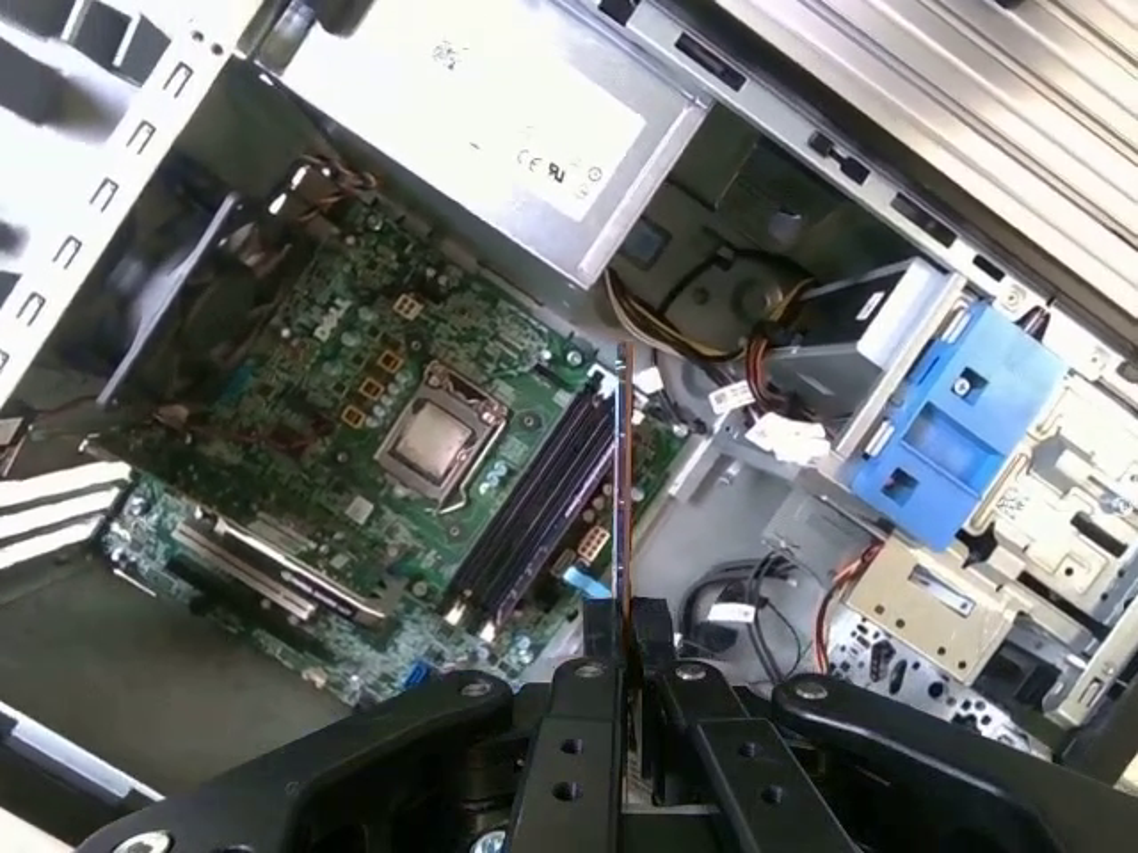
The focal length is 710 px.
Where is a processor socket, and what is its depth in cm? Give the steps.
Location: (452, 422)
Endpoints: (413, 489), (474, 386)
Size in the image = √((474 − 413)² + (489 − 386)²) = 120 px
Physical size ≈ 6.6 cm
Distance = focal length × physical size ÷ size in the image = 710 × 6.6 ÷ 120 = 39.0 cm
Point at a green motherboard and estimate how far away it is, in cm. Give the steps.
Location: (381, 418)
Endpoints: (260, 645), (495, 285)
Size in the image = √((495 − 260)² + (645 − 285)²) = 430 px
Physical size ≈ 24.4 cm
Distance = focal length × physical size ÷ size in the image = 710 × 24.4 ÷ 430 = 40.3 cm
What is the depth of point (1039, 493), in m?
0.260
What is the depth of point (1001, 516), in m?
0.261
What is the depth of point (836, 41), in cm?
25.1
